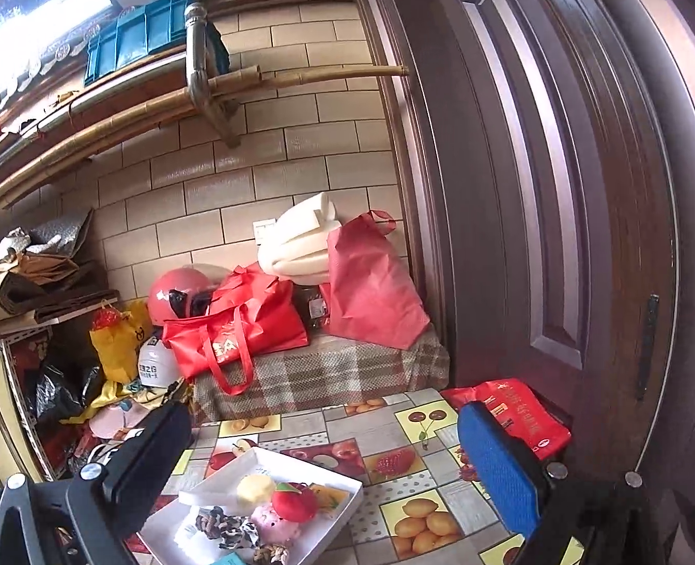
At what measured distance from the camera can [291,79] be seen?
0.719m

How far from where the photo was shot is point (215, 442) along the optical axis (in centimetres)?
62.8

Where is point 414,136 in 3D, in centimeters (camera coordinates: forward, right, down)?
(87.6, 20.6, -44.0)

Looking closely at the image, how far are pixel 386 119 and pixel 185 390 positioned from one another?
3.979 feet

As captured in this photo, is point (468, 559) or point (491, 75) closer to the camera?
point (468, 559)

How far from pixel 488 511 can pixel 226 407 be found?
0.753 meters

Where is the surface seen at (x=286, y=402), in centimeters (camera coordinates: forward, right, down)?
(83.8, -16.9, 33.5)

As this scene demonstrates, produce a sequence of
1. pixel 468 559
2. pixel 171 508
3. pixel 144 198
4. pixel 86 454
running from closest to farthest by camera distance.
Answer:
1. pixel 468 559
2. pixel 171 508
3. pixel 86 454
4. pixel 144 198

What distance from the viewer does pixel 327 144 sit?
111.7cm

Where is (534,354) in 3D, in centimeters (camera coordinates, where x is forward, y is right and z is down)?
(73.3, 50.5, 18.0)

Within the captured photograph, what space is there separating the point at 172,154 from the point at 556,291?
1334 mm

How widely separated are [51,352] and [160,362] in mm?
533

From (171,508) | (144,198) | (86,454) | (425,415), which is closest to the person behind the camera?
(171,508)

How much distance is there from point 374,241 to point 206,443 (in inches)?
27.37

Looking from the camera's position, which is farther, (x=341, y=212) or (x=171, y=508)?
(x=341, y=212)

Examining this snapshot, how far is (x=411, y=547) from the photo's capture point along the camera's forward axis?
32.1cm

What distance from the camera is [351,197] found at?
1.148m

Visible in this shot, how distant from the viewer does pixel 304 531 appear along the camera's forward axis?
0.365 m

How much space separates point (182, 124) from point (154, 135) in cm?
12.7

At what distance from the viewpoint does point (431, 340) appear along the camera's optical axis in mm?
824

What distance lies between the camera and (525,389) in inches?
29.56

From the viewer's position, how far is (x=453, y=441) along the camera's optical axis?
539 millimetres

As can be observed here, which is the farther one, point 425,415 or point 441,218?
point 441,218
